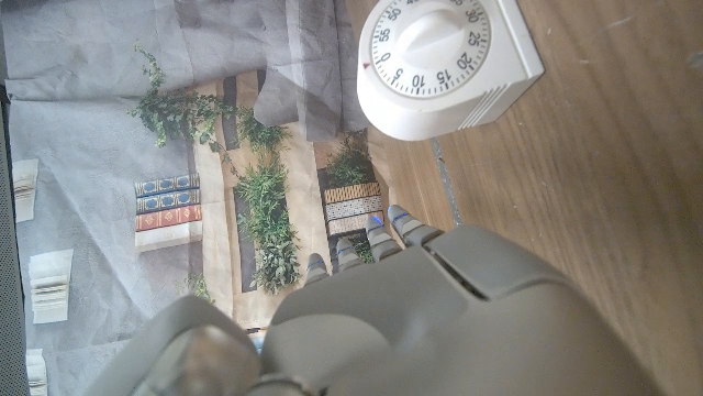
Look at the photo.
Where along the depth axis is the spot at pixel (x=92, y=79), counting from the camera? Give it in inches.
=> The depth is 24 inches.
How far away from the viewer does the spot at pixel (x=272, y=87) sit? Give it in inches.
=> It's 23 inches away.
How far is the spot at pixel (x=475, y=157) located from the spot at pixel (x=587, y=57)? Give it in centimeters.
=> Straight line: 10 centimeters.
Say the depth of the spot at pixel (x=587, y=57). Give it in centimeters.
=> The depth is 10 centimeters.
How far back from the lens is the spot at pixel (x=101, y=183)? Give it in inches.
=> Maybe 21 inches.
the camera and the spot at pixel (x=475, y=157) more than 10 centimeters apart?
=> Yes
